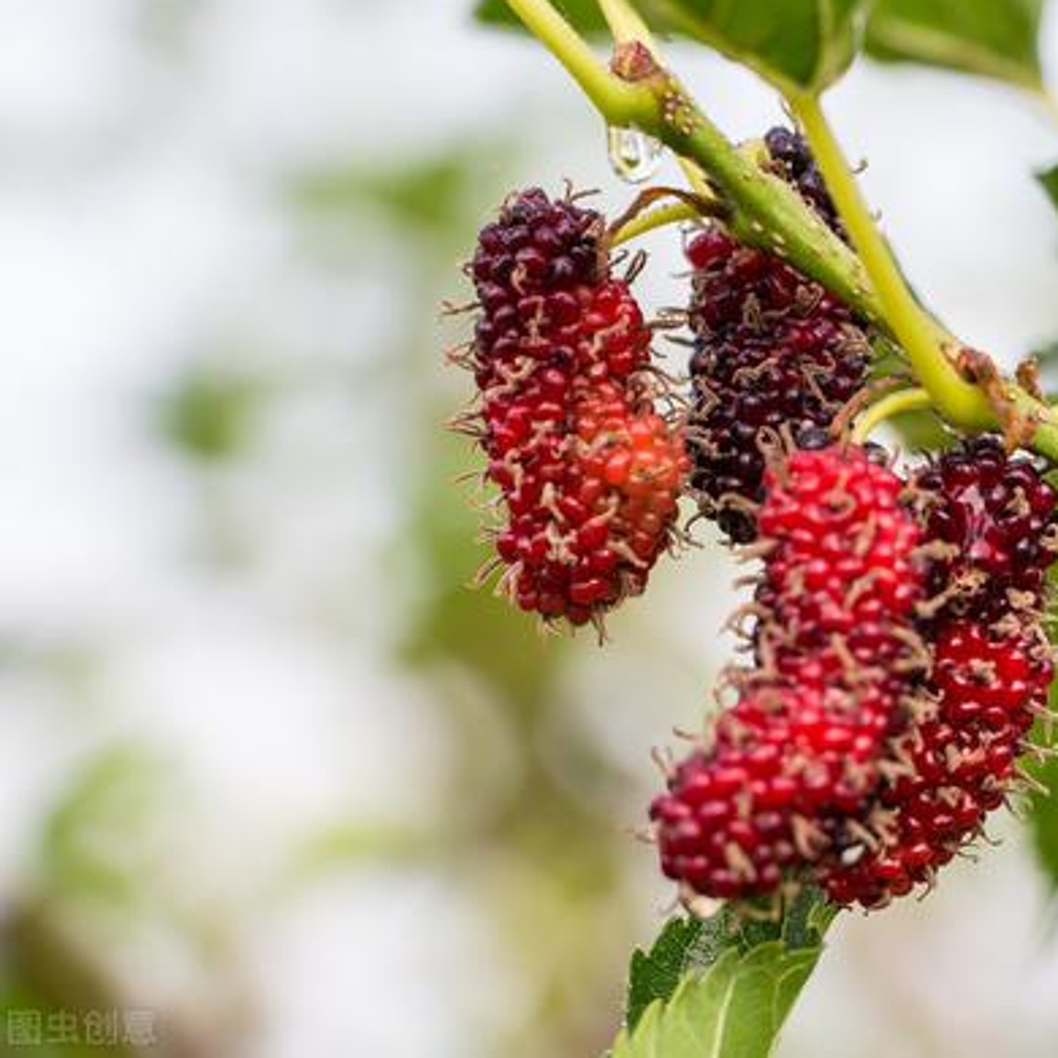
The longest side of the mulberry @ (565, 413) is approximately 2.8 centimeters.
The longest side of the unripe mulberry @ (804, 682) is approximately 2.8 centimeters.
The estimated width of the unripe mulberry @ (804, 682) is 1.0 centimeters.
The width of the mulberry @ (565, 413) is 1.1 centimeters.
